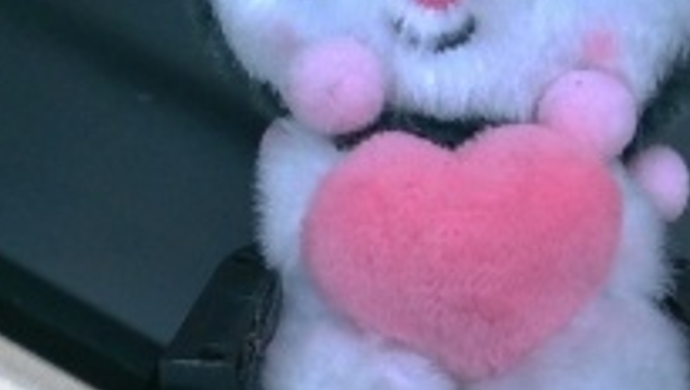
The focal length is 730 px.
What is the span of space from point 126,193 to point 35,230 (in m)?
0.023

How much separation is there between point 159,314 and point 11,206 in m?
0.044

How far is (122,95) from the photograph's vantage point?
0.179 meters

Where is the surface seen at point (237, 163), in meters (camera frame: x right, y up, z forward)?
(-0.024, 0.007, 0.173)

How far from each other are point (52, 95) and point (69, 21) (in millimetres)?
19

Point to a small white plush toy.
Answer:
(472, 186)

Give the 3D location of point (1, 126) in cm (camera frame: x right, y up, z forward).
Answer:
(-8.1, 1.6, 18.1)

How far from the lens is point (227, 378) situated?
0.071m

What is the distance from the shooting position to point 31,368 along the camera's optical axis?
16.8 centimetres

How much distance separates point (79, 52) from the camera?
183 mm

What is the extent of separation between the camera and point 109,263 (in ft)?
0.558

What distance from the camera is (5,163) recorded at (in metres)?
0.178

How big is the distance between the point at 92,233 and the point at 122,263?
0.40 inches

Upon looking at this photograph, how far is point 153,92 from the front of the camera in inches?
7.04

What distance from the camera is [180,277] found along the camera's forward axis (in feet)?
0.551
